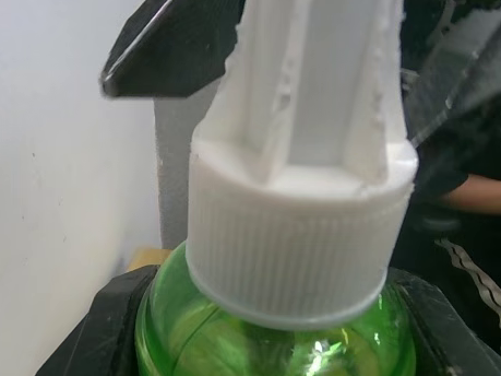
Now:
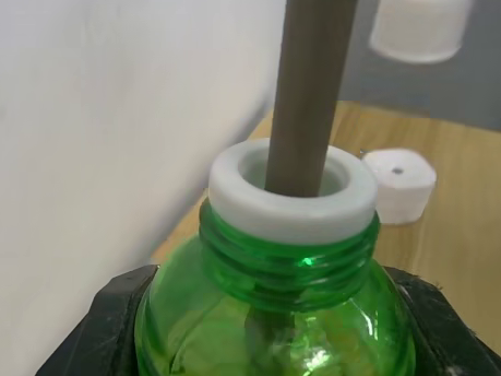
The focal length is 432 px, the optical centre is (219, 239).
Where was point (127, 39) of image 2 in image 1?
out of view
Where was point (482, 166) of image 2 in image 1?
hidden
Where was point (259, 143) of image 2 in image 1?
moved
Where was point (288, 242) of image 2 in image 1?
moved
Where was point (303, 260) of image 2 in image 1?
moved
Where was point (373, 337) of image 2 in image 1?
on the gripper
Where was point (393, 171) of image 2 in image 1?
hidden
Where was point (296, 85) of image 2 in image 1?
moved
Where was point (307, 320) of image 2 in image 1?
moved
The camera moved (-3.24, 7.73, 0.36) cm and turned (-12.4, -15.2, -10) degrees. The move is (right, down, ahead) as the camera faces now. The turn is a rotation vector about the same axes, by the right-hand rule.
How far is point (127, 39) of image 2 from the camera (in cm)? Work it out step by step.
Match in image 1: out of view, so can't triangulate
Depth by eye ≈ 25.8 cm
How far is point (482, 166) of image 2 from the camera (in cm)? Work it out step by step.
Match in image 1: hidden, so can't triangulate
Depth by eye ≈ 42.4 cm
